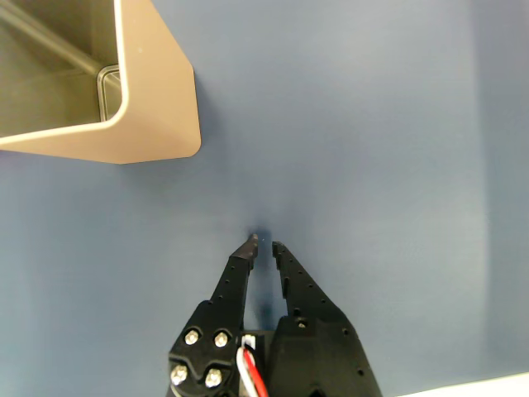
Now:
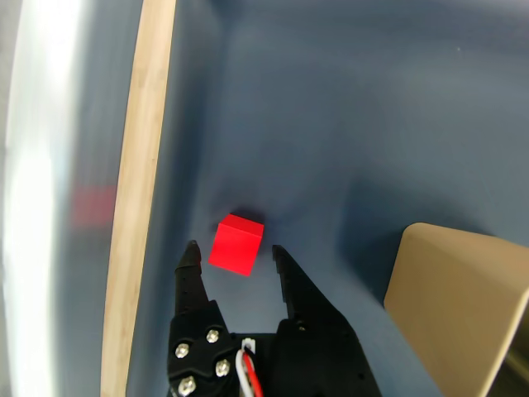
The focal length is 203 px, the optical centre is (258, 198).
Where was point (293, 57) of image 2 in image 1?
out of view
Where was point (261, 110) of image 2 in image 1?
out of view
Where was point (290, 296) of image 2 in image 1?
on the gripper
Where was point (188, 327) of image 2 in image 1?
on the gripper
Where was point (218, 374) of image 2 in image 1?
on the gripper
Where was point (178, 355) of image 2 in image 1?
on the gripper
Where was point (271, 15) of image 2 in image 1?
out of view
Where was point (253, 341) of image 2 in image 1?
on the gripper
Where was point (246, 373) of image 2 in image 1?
on the gripper
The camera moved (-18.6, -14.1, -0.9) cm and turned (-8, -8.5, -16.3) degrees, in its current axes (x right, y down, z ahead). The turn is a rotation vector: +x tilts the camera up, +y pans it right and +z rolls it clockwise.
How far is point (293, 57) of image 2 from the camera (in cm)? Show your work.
Match in image 1: out of view, so can't triangulate
Estimated depth: about 13.6 cm
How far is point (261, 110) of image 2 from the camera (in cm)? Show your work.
Match in image 1: out of view, so can't triangulate
Estimated depth: about 14.4 cm
